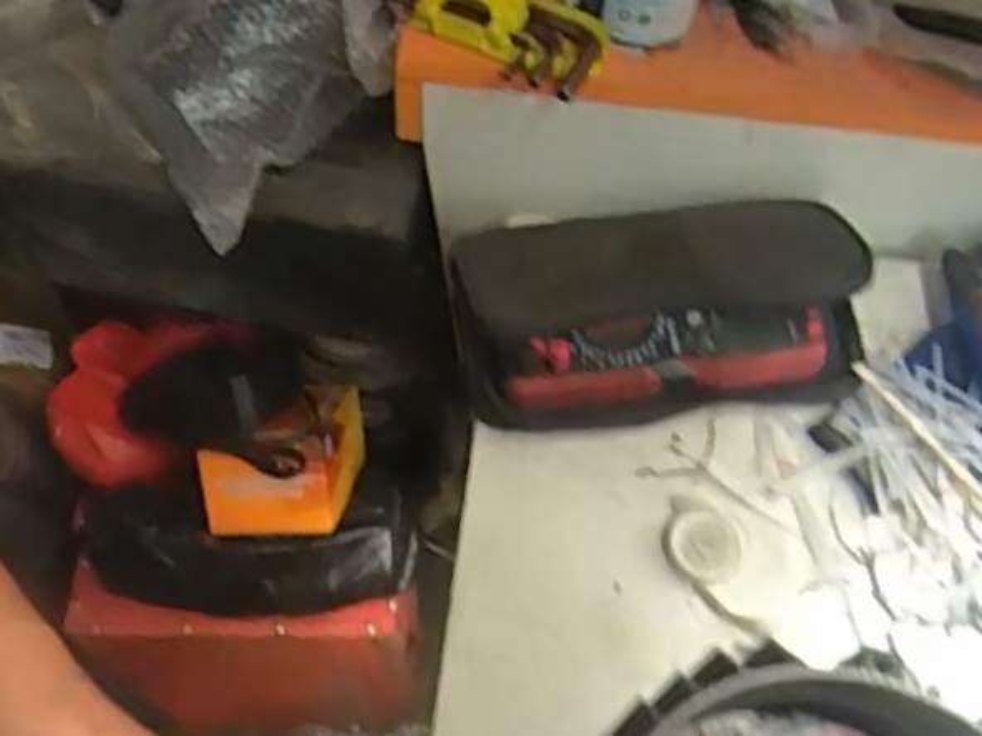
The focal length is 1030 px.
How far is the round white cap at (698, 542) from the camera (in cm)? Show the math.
Endpoints: (663, 545), (743, 545)
Real span ≈ 4.4 cm
Span in pixels = 743 − 663 = 80 px
Depth = focal length × real span / span in pixels = 1030 × 4.4 / 80 = 56.6 cm
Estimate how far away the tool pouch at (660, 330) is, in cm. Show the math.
Endpoints: (455, 323), (872, 275)
Real span ≈ 24.8 cm
Span in pixels = √((872 − 455)² + (323 − 275)²) = 420 px
Depth = focal length × real span / span in pixels = 1030 × 24.8 / 420 = 60.8 cm
